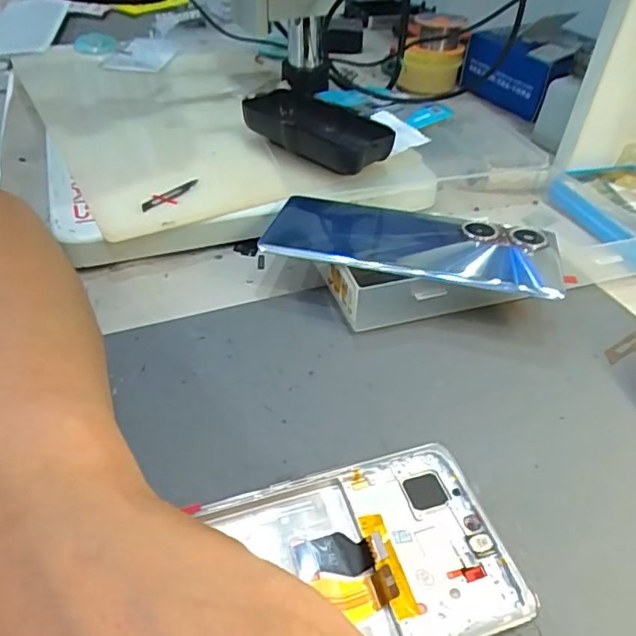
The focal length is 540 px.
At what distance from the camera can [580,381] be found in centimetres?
26.4

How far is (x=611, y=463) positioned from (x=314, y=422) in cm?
12.9

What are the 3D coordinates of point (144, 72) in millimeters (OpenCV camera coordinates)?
(-167, -235, 516)

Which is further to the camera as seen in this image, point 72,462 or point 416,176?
point 416,176

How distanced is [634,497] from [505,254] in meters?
0.137

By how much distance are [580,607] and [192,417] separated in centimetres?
16.7

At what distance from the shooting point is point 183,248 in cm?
33.3

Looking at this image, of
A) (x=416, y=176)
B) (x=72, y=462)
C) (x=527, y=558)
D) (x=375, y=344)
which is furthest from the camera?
(x=416, y=176)

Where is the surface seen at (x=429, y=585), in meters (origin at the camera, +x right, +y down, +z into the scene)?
(0.039, 0.093, 0.188)

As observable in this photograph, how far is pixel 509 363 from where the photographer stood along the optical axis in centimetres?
27.1

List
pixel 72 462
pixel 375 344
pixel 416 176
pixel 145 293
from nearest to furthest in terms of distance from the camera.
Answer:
pixel 72 462 → pixel 375 344 → pixel 145 293 → pixel 416 176

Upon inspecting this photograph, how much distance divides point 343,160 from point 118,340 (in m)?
0.183

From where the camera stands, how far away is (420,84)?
0.549m

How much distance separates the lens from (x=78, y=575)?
4.09 inches

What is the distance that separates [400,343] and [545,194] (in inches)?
8.41

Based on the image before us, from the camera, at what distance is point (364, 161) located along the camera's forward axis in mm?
349

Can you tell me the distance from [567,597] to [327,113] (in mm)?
330

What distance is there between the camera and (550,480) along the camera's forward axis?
0.736 ft

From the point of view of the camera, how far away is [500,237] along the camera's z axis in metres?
0.300

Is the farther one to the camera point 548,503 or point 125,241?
point 125,241

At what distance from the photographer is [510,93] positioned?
533 mm

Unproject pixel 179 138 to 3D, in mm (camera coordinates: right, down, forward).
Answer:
(-106, -138, 414)

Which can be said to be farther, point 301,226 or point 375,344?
point 301,226
